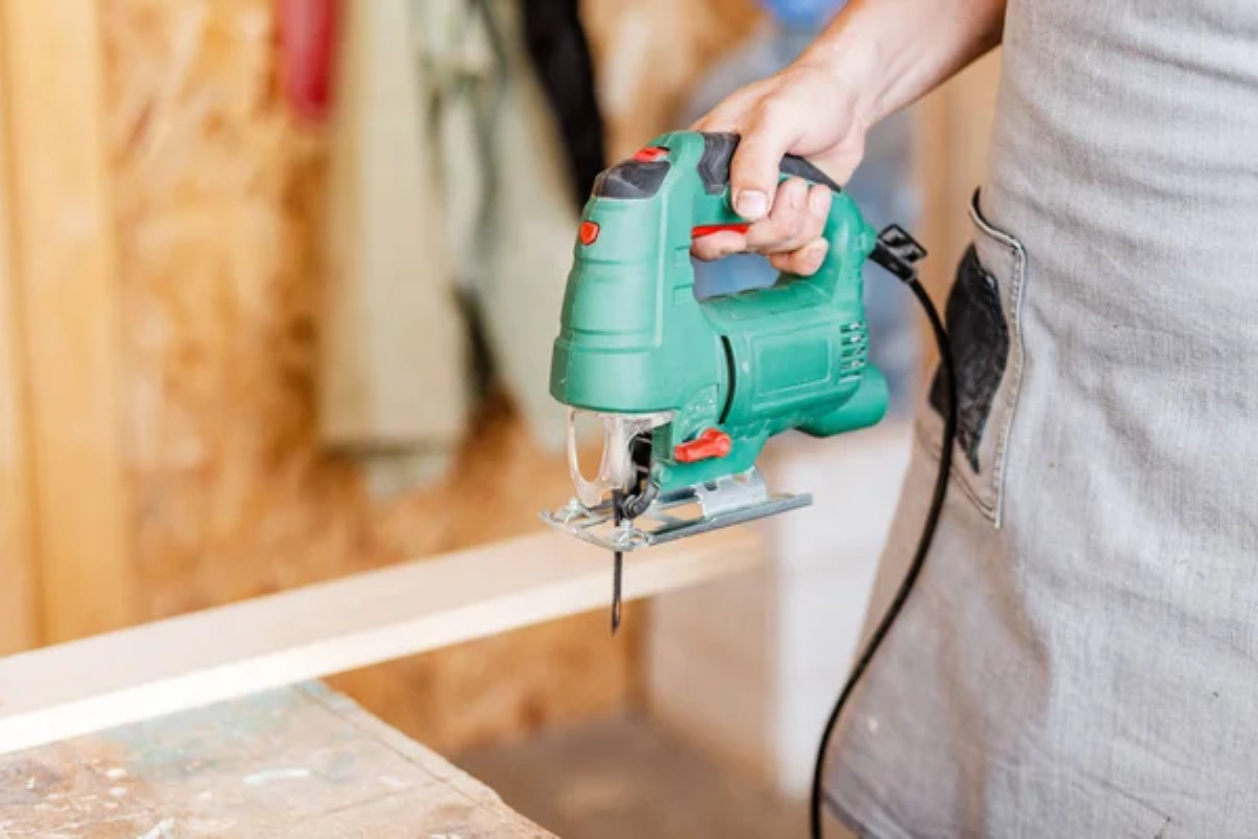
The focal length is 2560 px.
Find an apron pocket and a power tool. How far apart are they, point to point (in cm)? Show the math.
Apron pocket: pixel (980, 363), depth ≈ 137.1 cm
Power tool: pixel (701, 351), depth ≈ 128.8 cm
Offset in the image plane ≈ 15.2 cm
Depth offset = 137.1 - 128.8 = 8.3 cm
Straight-line distance = √(offset in the image plane² + depth offset²) = √(15.2² + 8.3²) = 17.3 cm
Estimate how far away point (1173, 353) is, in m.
1.25
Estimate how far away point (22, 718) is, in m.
1.33
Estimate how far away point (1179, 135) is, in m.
1.23
